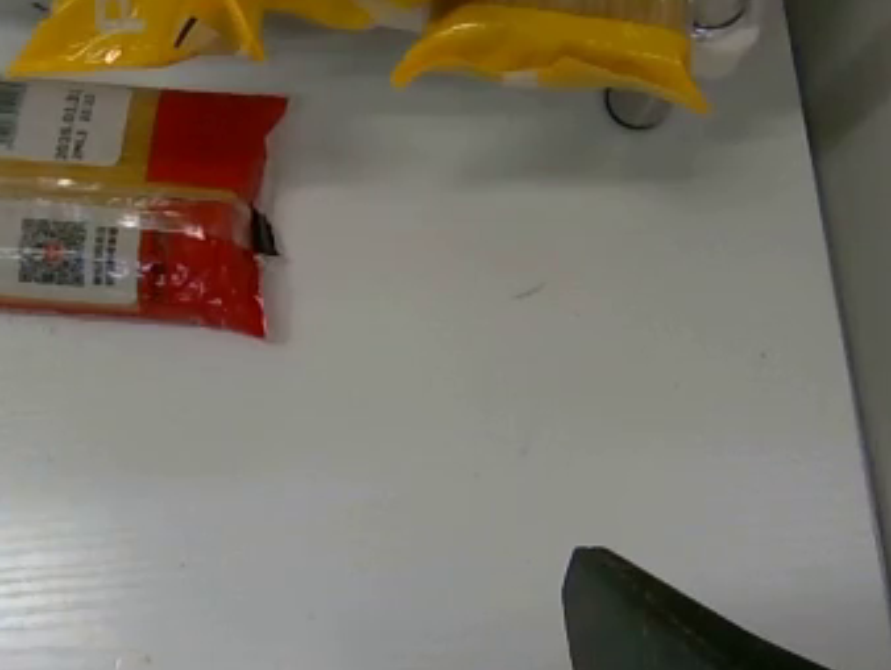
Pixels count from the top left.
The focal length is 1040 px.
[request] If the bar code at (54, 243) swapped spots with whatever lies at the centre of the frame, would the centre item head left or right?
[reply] left
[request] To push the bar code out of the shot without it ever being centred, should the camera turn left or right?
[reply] right
